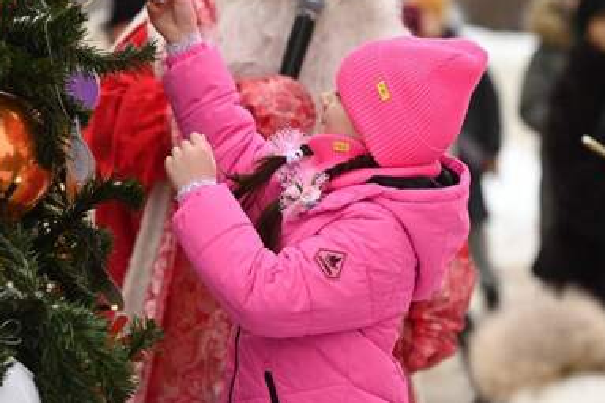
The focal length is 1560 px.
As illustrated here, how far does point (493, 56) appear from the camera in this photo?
15173 mm

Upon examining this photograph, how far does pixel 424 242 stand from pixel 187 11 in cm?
74

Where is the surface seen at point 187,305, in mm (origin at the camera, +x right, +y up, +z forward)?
(-268, -242, 3627)

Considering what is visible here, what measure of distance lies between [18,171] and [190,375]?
111 centimetres

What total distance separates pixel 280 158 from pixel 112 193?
1.09 feet

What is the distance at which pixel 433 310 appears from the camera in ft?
11.9

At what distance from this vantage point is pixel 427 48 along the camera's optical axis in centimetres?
288

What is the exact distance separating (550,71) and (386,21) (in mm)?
3591

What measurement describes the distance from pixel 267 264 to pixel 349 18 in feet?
4.00

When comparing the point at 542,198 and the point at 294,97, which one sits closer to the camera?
the point at 294,97

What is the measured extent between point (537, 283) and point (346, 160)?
4.19 metres

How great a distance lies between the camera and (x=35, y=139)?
2680 millimetres

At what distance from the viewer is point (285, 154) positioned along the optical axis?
300 centimetres

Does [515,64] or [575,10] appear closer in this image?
[575,10]

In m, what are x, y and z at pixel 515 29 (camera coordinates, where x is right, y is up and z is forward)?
(2.19, 1.77, 15.98)

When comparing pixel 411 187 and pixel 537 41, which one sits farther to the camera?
pixel 537 41

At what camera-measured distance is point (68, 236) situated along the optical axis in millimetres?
2888

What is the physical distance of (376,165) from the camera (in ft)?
9.42

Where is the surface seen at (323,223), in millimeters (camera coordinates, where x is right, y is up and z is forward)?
(37, -40, 2847)

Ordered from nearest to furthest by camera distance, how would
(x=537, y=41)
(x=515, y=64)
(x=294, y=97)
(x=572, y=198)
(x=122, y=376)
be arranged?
1. (x=122, y=376)
2. (x=294, y=97)
3. (x=572, y=198)
4. (x=537, y=41)
5. (x=515, y=64)

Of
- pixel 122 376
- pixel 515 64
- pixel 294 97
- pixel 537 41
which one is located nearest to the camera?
pixel 122 376

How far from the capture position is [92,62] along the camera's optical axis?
270 centimetres

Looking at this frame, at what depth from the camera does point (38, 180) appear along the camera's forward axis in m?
2.69
